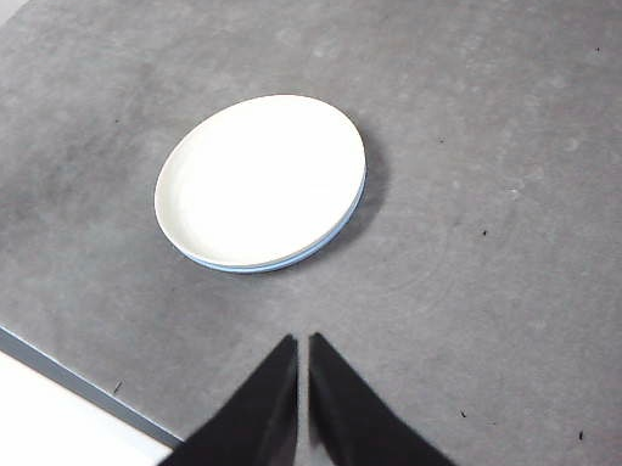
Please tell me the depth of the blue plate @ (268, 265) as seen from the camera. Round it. 46 cm
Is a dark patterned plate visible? no
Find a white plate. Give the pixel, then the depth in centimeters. (261, 180), 53 cm
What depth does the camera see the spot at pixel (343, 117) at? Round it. 51 cm
